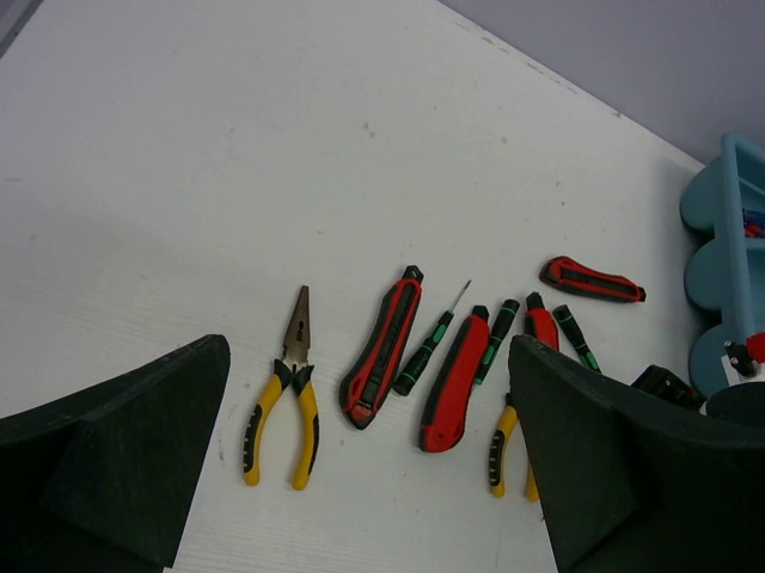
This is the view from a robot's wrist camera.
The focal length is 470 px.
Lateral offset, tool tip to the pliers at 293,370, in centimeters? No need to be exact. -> Around 7 cm left.
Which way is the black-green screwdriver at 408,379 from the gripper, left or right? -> Right, I think.
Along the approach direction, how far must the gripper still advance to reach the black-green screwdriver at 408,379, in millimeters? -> 121 mm or so.
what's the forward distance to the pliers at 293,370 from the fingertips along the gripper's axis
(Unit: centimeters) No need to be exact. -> Roughly 11 cm ahead of the tips.
